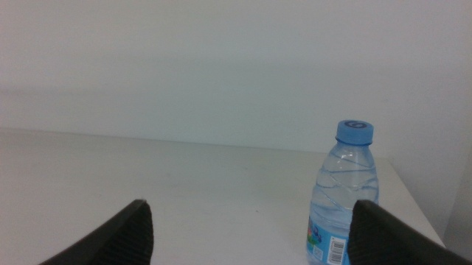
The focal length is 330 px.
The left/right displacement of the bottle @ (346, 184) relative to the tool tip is 9.6 cm right.
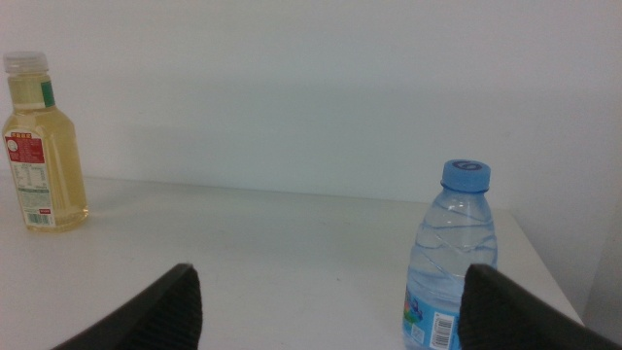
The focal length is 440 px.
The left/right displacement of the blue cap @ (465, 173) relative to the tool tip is 9.9 cm right.
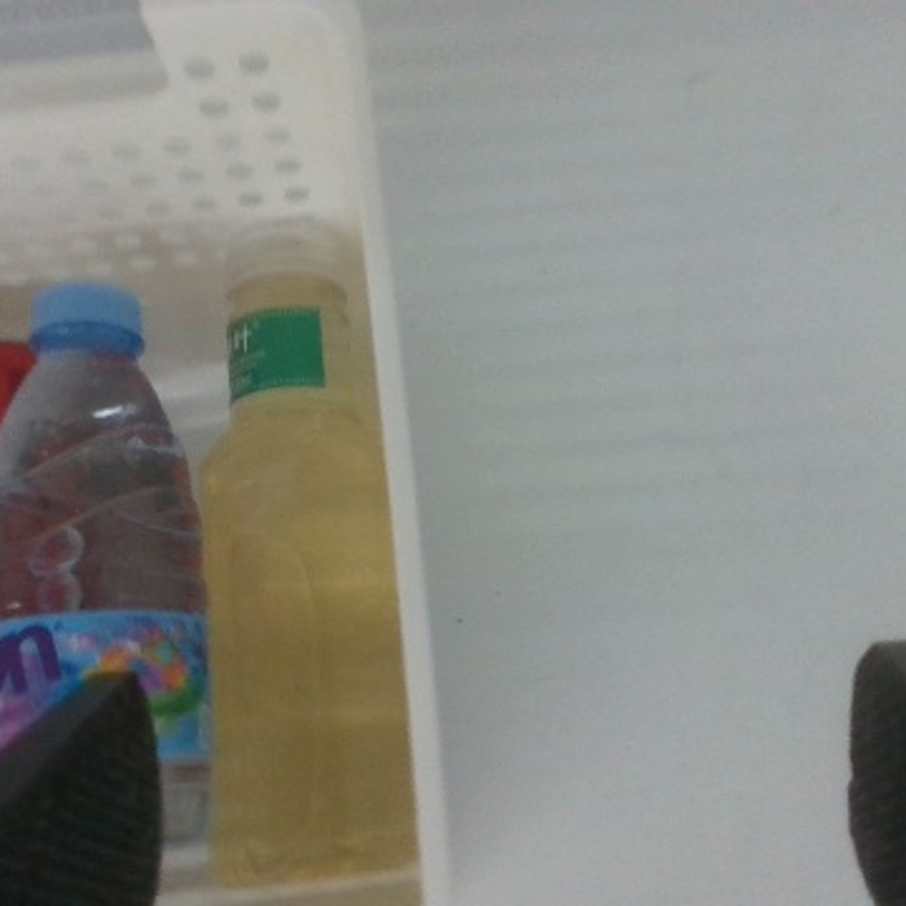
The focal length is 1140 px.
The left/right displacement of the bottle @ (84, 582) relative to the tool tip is 10.4 cm left.
